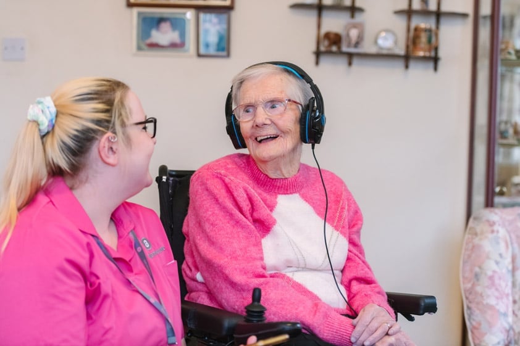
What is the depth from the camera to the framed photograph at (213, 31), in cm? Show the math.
Edges: (213, 10), (213, 57)
Real span parallel to the image plane: about 20.1 cm
Apparent span = 57 - 10 = 47 px
Focal length: about 640 px
Distance from the camera = focal length * real span / apparent span = 640 * 20.1 / 47 = 273.7 cm
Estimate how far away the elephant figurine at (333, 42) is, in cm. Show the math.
Edges: (321, 41), (341, 41)
Real span parallel to the image plane: about 8.8 cm
Apparent span = 341 - 321 = 20 px
Distance from the camera = focal length * real span / apparent span = 640 * 8.8 / 20 = 281.6 cm
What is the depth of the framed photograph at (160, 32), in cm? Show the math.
Edges: (133, 32), (196, 32)
Real span parallel to the image plane: about 27.3 cm
Apparent span = 196 - 133 = 63 px
Distance from the camera = focal length * real span / apparent span = 640 * 27.3 / 63 = 277.3 cm
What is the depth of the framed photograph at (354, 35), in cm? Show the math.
Edges: (353, 20), (353, 49)
Real span parallel to the image plane: about 12.8 cm
Apparent span = 49 - 20 = 29 px
Distance from the camera = focal length * real span / apparent span = 640 * 12.8 / 29 = 282.5 cm
